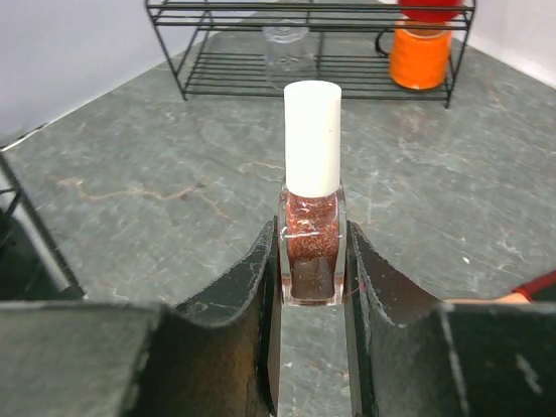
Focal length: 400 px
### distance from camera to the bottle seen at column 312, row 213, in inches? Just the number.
4.4

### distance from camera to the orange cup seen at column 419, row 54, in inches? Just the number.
22.3

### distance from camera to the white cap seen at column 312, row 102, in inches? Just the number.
4.0

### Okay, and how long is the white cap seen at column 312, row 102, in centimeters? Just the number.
3.2

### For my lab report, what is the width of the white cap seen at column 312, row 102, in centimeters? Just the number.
1.5

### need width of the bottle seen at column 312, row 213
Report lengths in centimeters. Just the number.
1.8

